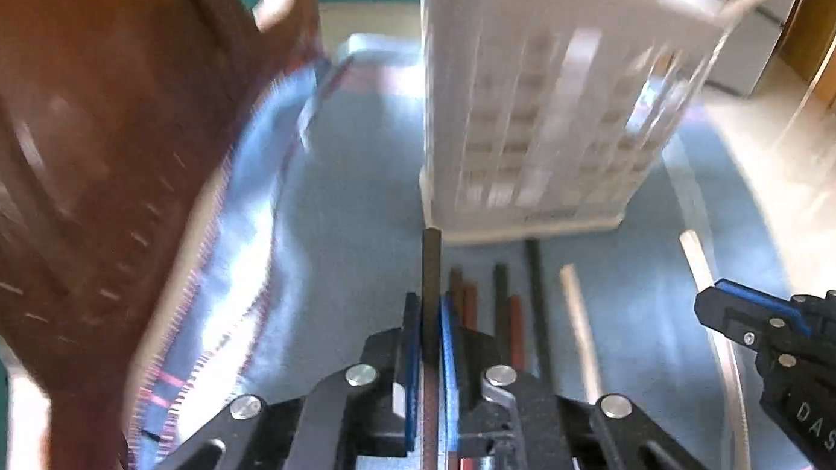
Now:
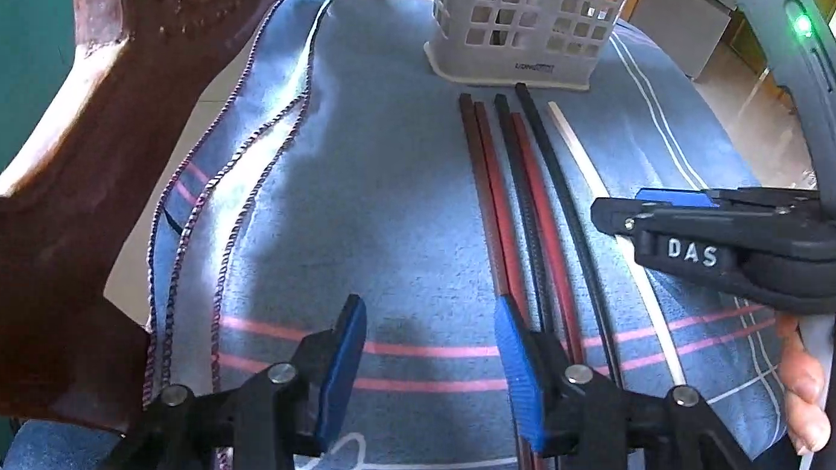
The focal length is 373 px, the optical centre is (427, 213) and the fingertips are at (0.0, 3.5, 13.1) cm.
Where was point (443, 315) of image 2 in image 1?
out of view
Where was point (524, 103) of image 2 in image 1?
[531, 272]
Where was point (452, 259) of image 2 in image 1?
out of view
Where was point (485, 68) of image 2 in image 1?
[486, 224]
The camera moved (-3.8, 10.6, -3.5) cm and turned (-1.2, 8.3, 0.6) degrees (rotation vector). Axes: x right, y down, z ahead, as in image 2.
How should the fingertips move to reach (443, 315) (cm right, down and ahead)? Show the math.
Match in image 1: out of view, so can't triangulate
Estimated depth ≈ 14.8 cm
Right of the camera ≈ 0.6 cm
Down from the camera ≈ 4.2 cm
Offset = (right, down, depth) - fingertips = (0.6, 4.2, 14.8) - (0.0, 3.5, 13.1) = (0.6, 0.7, 1.7) cm
Between the fingers? maybe
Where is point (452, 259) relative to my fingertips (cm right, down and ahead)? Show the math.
Match in image 1: out of view, so can't triangulate
Estimated depth ≈ 16.5 cm
Right of the camera = (x - centre x) × depth / focal length = (452 - 427) × 16.5 / 373 = 1.1 cm
Down from the camera = (y - centre y) × depth / focal length = (259 - 213) × 16.5 / 373 = 2.0 cm
Offset = (right, down, depth) - fingertips = (1.1, 2.0, 16.5) - (0.0, 3.5, 13.1) = (1.1, -1.5, 3.4) cm
Between the fingers? no
